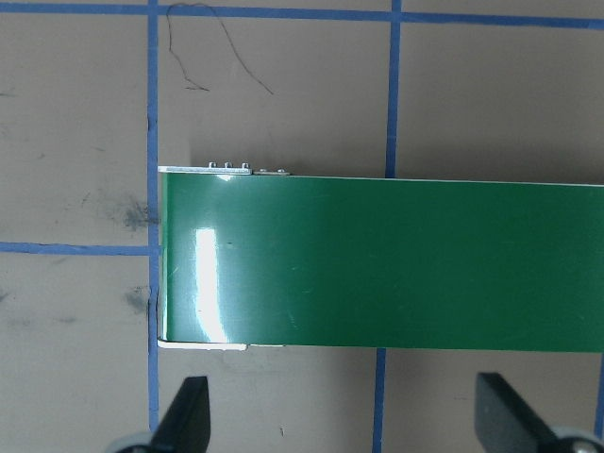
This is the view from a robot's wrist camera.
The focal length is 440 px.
Q: Camera-to-point x=204, y=350 range, in cm?
A: Point x=204, y=350 sits about 46.2 cm away.
Q: Tell me the distance between point x=394, y=163 and point x=102, y=44. I need it in cm.
A: Estimated: 31.7 cm.
Q: Depth to point x=394, y=163, please. I need it in cm.
A: The camera is 44.6 cm from point x=394, y=163.
Q: how far apart point x=134, y=202 and point x=204, y=350
I need it in cm.
A: approx 17.1 cm
